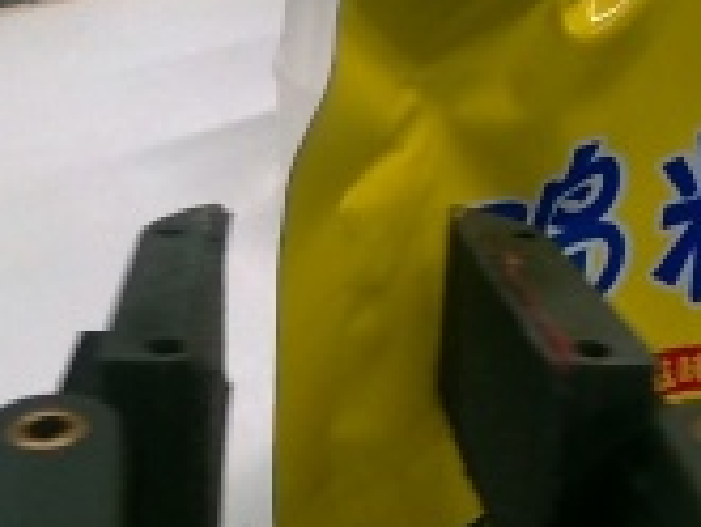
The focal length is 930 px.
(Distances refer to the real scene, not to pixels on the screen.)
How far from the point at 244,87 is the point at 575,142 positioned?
0.35 metres

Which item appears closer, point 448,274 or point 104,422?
point 104,422

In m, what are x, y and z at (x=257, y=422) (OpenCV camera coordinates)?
(-0.028, 0.046, 0.267)

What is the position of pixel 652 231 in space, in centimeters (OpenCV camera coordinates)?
(4.1, -0.5, 13.3)

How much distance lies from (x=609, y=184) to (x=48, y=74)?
368 mm

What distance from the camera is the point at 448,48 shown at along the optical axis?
0.10 meters

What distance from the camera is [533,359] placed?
79 mm

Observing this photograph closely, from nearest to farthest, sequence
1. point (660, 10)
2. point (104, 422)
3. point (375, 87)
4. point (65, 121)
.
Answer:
point (104, 422) → point (375, 87) → point (660, 10) → point (65, 121)

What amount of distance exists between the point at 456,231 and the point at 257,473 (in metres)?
0.17

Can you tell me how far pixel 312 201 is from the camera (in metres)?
0.10

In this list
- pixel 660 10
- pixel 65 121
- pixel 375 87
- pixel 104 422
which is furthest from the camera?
pixel 65 121

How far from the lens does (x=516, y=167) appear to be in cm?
10.2

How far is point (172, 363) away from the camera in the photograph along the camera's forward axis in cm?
8.0

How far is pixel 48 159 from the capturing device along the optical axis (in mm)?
371

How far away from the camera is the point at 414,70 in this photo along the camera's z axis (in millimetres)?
95

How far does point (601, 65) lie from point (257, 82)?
13.87 inches

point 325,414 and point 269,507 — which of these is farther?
point 269,507

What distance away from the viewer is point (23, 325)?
0.29m

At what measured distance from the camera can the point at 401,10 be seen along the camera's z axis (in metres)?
0.09

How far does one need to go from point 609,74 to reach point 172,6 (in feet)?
1.49

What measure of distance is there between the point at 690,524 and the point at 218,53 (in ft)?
1.48

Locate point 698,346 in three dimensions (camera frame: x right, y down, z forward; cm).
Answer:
(5.1, 1.2, 14.3)

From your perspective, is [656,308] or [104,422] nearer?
[104,422]
